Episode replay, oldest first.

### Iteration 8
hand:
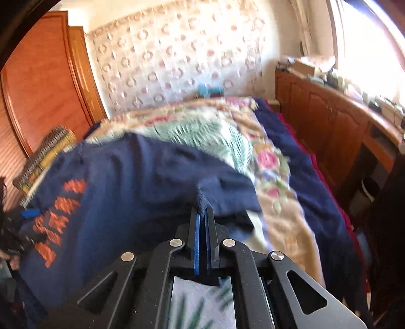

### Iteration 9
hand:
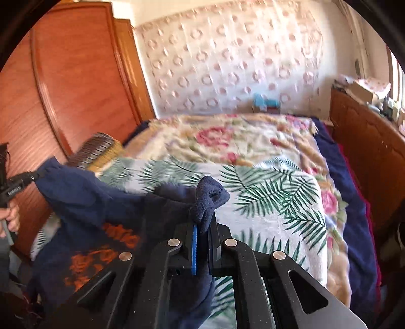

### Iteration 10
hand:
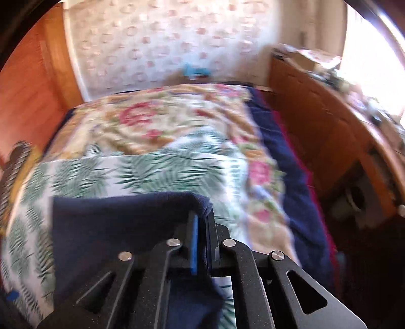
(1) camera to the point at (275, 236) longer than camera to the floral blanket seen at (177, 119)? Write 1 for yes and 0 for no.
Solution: 0
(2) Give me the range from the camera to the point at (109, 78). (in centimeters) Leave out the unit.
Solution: 146.1
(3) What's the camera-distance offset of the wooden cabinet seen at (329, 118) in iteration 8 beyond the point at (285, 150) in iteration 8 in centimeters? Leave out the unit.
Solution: 18.2
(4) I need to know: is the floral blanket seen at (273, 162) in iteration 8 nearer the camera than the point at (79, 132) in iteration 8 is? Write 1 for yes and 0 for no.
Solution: 1
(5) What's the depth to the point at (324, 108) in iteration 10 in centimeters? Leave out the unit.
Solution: 79.6
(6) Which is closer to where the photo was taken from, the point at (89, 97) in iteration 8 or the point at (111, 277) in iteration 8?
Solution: point at (111, 277) in iteration 8
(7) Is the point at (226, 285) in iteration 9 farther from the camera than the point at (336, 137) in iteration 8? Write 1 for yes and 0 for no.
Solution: 0
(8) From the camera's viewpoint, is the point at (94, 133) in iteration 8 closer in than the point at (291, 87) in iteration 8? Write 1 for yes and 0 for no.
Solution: 1
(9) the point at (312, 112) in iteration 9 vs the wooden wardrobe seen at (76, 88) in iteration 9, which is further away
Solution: point at (312, 112) in iteration 9
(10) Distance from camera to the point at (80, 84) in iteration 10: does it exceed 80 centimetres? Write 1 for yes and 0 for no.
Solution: 1
